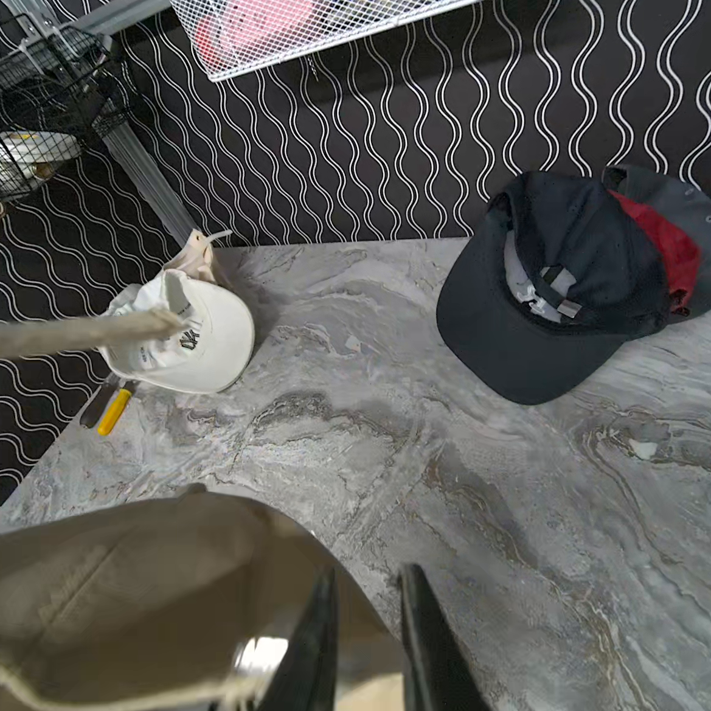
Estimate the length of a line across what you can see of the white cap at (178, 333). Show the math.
Physical size ≈ 17.6 cm
Edges: (166, 388), (192, 278)
Size in the image = √((192 − 166)² + (388 − 278)²) = 113 px
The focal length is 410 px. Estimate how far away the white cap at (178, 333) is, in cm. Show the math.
Depth = focal length × physical size ÷ size in the image = 410 × 17.6 ÷ 113 = 63.9 cm
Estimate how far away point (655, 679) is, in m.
0.285
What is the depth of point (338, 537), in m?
0.420
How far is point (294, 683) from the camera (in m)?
0.062
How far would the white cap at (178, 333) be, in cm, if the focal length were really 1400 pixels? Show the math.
Depth = focal length × physical size ÷ size in the image = 1400 × 17.6 ÷ 113 = 218.1 cm
